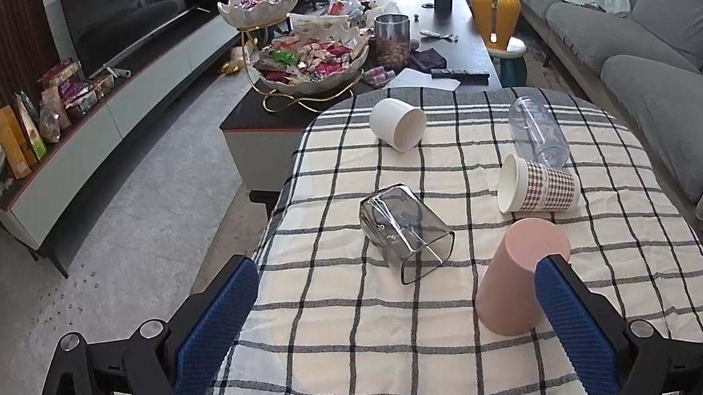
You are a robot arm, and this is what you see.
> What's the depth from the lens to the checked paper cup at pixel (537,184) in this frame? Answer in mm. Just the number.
373
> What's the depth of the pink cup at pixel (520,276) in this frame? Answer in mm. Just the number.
243
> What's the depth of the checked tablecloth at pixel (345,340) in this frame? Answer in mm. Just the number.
295
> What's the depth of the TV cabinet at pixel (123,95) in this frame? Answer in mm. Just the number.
1141
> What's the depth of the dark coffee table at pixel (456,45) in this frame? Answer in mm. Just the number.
1090
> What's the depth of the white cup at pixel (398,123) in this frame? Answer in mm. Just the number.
471
